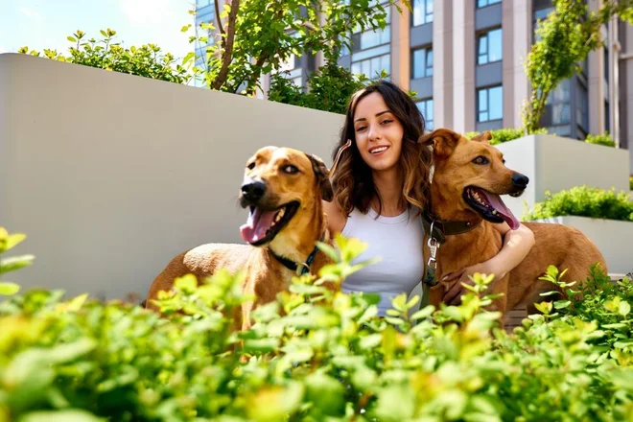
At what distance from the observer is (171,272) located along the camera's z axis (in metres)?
3.07

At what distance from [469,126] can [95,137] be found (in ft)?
61.9

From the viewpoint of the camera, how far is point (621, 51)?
26.9 meters

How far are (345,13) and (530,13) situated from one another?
1627 cm

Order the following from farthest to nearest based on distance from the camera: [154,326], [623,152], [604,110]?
[604,110] > [623,152] > [154,326]

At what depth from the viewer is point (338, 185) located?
3.51 m

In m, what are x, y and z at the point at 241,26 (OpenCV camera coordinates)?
(-0.73, -1.79, 5.15)

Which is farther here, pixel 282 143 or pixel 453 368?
pixel 282 143

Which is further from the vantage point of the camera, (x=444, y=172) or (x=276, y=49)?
(x=276, y=49)

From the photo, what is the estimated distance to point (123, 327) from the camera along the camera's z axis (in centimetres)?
81

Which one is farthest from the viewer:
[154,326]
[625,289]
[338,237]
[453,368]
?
[625,289]

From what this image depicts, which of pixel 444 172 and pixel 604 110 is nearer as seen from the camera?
pixel 444 172

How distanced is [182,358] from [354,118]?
110 inches

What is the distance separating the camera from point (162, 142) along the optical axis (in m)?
3.25

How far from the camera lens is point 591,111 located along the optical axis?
2181 centimetres

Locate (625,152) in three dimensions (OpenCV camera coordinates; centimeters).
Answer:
(571, -107, 981)

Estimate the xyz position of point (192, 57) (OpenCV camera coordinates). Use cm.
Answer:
(-115, -142, 491)

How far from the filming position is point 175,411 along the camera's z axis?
27.7 inches

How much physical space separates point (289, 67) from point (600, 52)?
21.5 metres

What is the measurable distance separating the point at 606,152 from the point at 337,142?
739cm

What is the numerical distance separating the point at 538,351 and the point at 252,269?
71.4 inches

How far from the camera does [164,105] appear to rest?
10.8ft

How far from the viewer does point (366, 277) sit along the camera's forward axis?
3.30 metres
